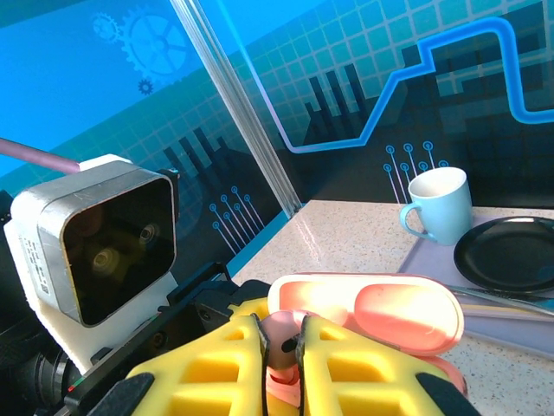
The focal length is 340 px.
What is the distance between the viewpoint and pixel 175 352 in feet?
0.233

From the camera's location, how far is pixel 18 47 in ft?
1.852

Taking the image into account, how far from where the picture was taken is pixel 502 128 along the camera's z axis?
491 millimetres

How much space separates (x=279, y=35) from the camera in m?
0.652

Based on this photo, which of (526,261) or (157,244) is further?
(526,261)

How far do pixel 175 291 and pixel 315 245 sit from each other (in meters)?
0.572

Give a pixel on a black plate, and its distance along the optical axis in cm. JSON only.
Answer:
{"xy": [511, 251], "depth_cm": 46.2}

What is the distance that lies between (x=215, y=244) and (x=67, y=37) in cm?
50.4

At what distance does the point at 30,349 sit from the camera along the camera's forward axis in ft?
0.537

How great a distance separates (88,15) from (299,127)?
0.462m

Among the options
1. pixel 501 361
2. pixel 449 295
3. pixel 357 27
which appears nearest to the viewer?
pixel 449 295

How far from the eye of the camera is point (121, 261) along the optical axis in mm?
114

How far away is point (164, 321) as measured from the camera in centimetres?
13.3

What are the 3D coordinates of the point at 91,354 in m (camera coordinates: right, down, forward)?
(-0.071, 0.054, 0.127)

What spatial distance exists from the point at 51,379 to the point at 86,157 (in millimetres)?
572

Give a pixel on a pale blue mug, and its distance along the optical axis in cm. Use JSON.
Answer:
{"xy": [441, 204], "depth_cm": 48.7}

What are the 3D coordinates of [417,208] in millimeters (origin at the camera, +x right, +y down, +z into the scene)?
(211, -5, 511)

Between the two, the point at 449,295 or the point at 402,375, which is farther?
the point at 449,295

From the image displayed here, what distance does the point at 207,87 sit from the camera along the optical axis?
788 millimetres
